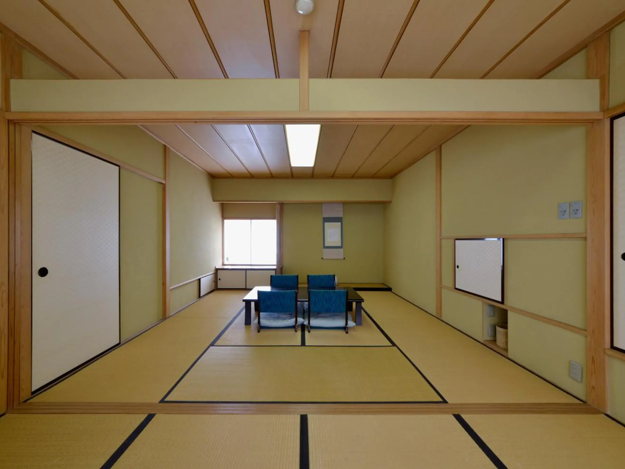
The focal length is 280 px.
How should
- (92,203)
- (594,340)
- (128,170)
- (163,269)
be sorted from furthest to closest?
1. (163,269)
2. (128,170)
3. (92,203)
4. (594,340)

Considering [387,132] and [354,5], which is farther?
[387,132]

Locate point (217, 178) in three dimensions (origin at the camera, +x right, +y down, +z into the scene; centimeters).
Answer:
(-226, -133, 648)

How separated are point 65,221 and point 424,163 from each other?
4.93 metres

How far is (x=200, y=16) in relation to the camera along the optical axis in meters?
1.77

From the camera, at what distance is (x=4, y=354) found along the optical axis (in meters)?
1.96

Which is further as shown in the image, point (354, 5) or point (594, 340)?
point (594, 340)

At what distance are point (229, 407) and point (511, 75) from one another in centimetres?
363

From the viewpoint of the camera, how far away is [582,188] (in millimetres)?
2119

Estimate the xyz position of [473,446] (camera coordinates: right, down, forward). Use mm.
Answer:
(982, 1289, 1684)

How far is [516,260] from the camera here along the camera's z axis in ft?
9.07

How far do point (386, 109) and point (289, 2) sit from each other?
2.93 feet

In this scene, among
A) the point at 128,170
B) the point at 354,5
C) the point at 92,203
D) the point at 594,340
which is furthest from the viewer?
the point at 128,170

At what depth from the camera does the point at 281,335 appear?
3580 mm

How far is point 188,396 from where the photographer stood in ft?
7.08

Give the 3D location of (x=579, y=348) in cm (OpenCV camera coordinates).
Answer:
(207, 88, 215)

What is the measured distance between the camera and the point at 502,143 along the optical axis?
293cm

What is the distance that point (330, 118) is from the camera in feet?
6.43

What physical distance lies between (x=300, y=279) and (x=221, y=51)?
5765mm

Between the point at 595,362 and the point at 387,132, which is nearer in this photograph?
the point at 595,362

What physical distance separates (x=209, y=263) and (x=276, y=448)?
5.19 metres

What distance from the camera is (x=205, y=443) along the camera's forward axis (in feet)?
5.54

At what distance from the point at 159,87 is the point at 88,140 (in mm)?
1343
